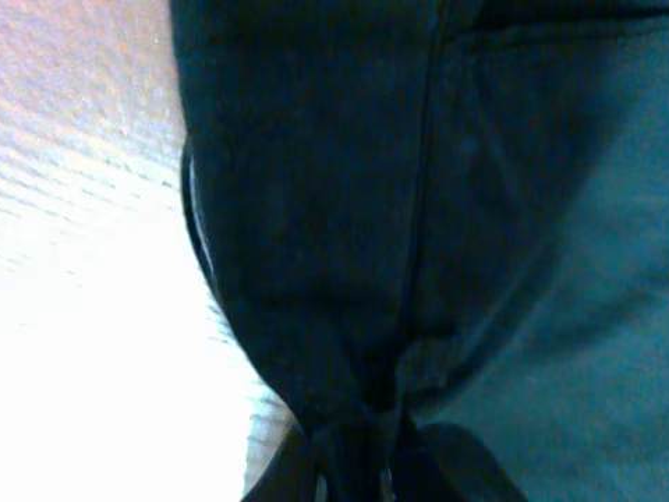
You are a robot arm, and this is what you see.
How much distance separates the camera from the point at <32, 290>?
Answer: 0.127 metres
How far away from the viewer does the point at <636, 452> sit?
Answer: 0.175 metres
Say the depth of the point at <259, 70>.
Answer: 0.125 metres
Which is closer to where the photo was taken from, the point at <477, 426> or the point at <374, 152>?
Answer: the point at <374, 152>
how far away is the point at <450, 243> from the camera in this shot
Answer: 0.142 metres
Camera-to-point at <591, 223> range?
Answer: 0.147 metres
